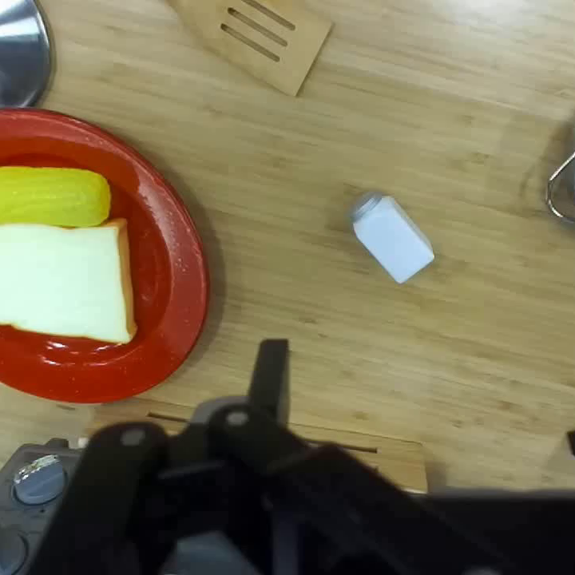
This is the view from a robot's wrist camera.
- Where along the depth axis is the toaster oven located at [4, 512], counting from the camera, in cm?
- 44.8 cm
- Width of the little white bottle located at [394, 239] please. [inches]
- 1.6 in
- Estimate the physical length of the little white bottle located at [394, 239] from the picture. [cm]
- 7.1 cm
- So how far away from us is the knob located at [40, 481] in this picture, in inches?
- 18.4 in
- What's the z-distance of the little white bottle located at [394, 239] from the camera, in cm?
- 44.7 cm
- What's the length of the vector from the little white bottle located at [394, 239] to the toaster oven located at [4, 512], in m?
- 0.364 m
